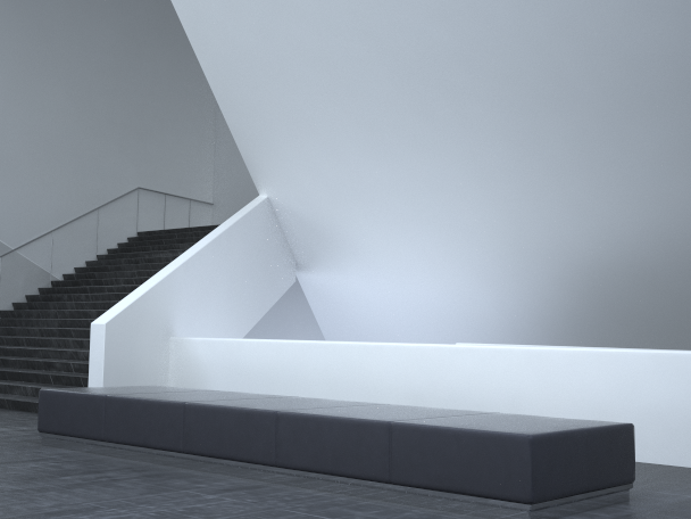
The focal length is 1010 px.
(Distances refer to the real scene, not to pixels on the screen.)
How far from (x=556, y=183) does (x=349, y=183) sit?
4.27 m

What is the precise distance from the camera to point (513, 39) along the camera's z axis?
1157 centimetres

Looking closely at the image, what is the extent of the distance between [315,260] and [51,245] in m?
6.24

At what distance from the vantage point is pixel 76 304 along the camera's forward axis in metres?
19.2

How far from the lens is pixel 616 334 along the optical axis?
15112 millimetres

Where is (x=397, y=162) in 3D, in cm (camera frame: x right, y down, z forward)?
(77, -146, 1511)

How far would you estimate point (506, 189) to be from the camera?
13956 mm

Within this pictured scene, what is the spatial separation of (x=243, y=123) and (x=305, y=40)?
10.9 feet

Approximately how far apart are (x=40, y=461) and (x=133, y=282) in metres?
11.0

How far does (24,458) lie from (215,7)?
26.2 feet

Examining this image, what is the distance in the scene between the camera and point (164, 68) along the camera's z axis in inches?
1013

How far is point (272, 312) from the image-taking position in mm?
25912

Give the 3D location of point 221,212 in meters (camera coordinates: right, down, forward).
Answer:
(-3.41, -1.30, 27.49)

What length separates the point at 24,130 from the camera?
69.3 feet

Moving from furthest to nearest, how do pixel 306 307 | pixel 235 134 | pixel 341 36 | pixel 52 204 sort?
pixel 306 307, pixel 52 204, pixel 235 134, pixel 341 36

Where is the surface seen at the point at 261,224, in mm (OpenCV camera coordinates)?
(-1539, -641, 18487)

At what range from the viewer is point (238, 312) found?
17409 millimetres

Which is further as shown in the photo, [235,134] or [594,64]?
[235,134]

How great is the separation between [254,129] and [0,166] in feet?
21.4

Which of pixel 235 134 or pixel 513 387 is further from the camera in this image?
pixel 235 134

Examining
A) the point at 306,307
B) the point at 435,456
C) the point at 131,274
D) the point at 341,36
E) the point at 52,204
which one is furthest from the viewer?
the point at 306,307

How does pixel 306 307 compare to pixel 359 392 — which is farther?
pixel 306 307

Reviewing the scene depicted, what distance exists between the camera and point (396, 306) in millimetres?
19050
